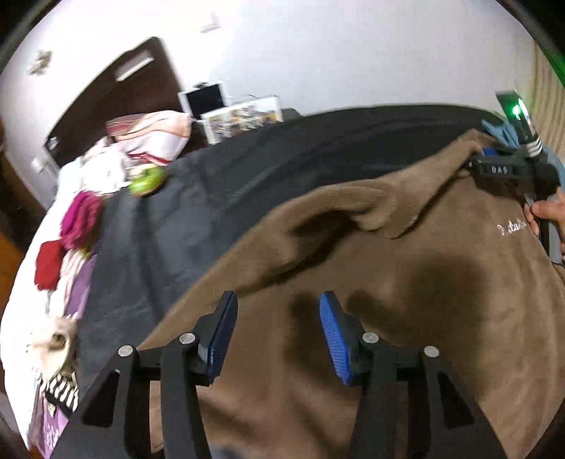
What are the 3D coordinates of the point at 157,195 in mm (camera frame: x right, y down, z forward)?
(-208, -79, 327)

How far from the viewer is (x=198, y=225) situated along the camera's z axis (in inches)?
10.29

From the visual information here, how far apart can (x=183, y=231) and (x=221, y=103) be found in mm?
733

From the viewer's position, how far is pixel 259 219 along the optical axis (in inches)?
9.64

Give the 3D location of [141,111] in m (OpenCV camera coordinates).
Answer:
(-0.755, -0.713, 0.863)

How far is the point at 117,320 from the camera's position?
200 mm

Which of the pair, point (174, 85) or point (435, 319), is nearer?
point (435, 319)

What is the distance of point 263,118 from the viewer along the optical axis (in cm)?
70.2

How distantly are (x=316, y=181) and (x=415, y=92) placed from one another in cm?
96.2

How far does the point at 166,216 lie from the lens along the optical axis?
0.288 metres

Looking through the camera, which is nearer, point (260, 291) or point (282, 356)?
point (282, 356)

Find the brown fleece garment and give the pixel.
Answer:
[406, 282]

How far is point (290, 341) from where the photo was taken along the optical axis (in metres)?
0.145

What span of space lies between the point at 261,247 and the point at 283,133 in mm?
271

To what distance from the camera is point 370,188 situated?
16.1cm

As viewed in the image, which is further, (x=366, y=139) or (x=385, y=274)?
(x=366, y=139)

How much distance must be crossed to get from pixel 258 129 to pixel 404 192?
312mm

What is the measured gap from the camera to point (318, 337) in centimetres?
14.3
